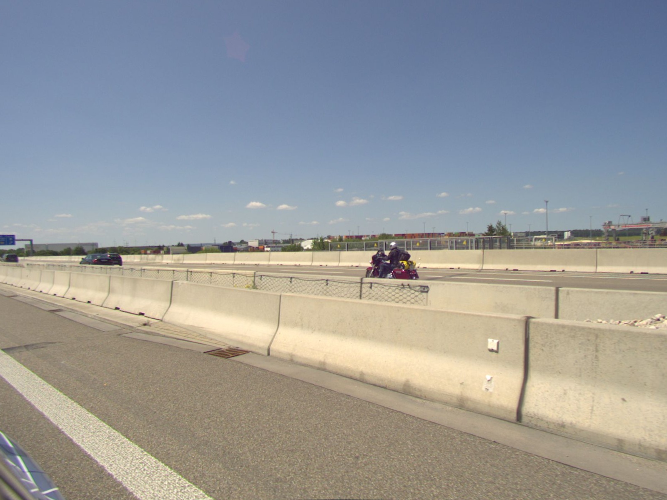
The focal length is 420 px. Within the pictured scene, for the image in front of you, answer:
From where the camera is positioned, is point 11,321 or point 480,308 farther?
point 11,321

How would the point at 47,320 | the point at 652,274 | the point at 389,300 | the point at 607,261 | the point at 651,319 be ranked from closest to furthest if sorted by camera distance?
the point at 651,319
the point at 389,300
the point at 47,320
the point at 652,274
the point at 607,261

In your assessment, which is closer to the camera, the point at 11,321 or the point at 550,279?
the point at 11,321

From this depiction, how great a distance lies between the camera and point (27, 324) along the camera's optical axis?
9.28m

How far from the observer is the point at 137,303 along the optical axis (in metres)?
9.53

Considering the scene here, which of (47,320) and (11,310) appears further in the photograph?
(11,310)

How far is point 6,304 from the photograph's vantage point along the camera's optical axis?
13.3 m

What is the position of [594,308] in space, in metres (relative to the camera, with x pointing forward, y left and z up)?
(5.23, -3.35, -0.72)

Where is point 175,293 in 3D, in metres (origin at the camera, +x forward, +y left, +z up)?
(8.29, 3.10, -0.83)

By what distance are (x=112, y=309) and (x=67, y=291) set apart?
14.1ft

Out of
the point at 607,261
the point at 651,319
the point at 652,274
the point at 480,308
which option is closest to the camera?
the point at 651,319

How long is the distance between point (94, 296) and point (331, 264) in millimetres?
23175

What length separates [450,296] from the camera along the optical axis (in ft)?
21.8

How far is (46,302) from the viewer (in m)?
13.1

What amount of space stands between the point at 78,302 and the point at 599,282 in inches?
743

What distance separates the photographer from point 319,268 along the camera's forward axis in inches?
1364

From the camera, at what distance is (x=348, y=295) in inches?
322

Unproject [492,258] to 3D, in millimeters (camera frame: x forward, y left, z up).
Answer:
(24424, -9494, -476)

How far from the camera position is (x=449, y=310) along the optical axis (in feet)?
21.7

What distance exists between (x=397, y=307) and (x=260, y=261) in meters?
34.3

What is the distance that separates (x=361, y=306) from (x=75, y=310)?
7.87 meters

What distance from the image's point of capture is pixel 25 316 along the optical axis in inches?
418

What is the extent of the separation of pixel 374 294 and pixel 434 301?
1258 mm
